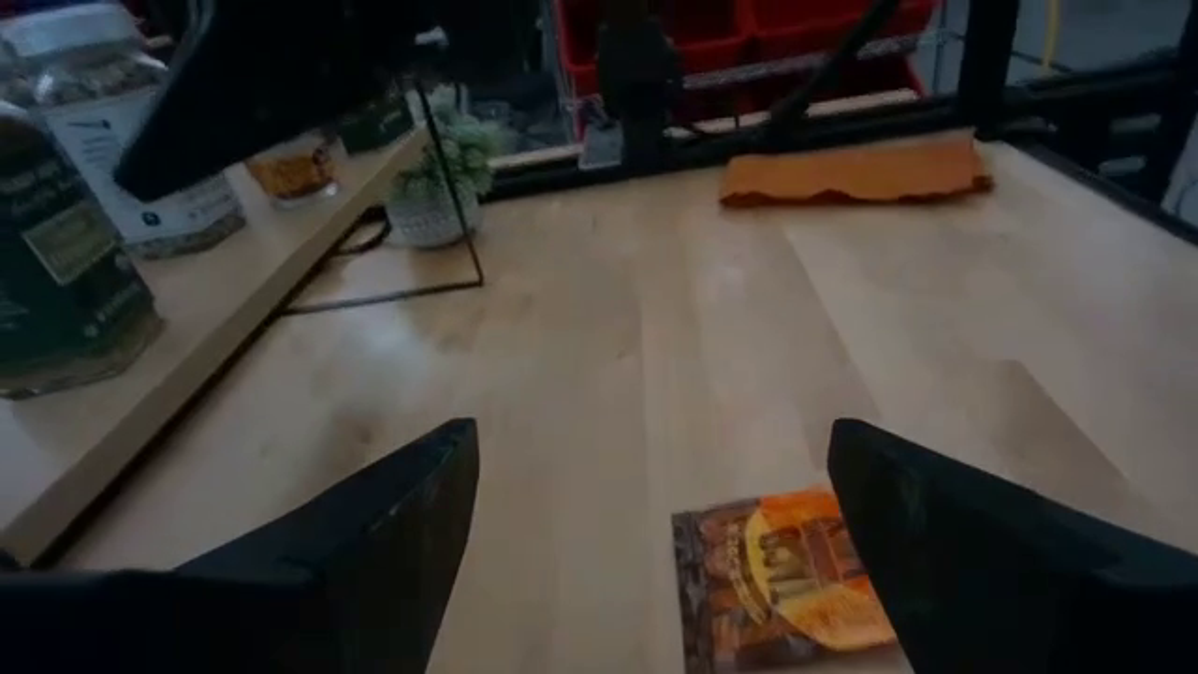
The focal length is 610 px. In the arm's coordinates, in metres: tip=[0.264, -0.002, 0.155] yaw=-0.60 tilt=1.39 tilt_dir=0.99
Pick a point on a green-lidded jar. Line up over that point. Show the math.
Green-lidded jar: at (81, 324)
Spot straight below the gripper: below the image
Gap right in the image ~ -0.179 m
Gap up in the image ~ 0.085 m
Image right, in the arm's axes = (cos(yaw), sin(yaw)) = (cos(-0.60), sin(-0.60)) = (0.825, -0.565)
Image up, in the arm's axes = (-sin(yaw), cos(yaw)) = (0.565, 0.825)
Move = gap right * image right + gap up * image up = -0.179 * (0.825, -0.565) + 0.085 * (0.565, 0.825) = (-0.100, 0.171) m
Goal = tip + move = (0.264, -0.002) + (-0.100, 0.171) = (0.164, 0.169) m
Distance to move = sqrt((-0.100)**2 + 0.171**2) = 0.198 m
Lined up before moving (within 0.02 m)? 0.198 >= 0.02, so no
